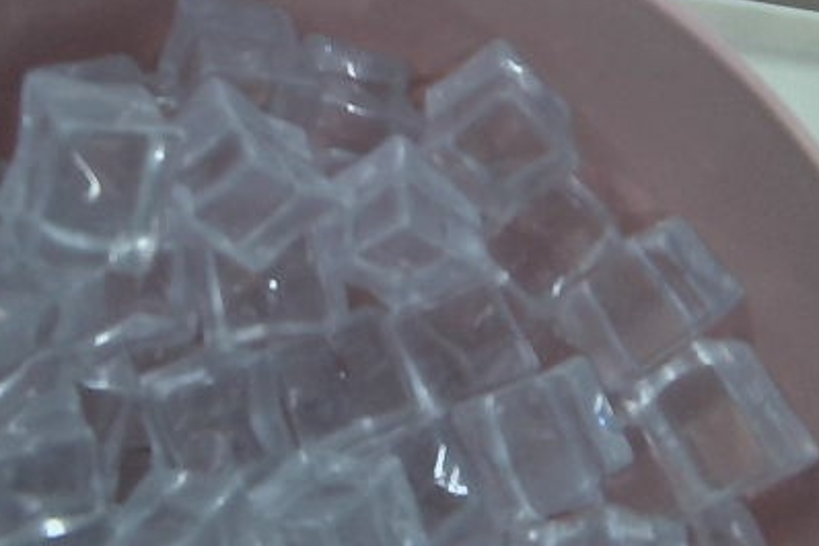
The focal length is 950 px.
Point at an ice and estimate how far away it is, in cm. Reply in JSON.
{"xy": [723, 431], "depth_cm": 19.4}
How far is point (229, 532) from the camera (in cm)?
16.9
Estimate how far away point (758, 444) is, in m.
0.19
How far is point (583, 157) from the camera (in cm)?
20.3
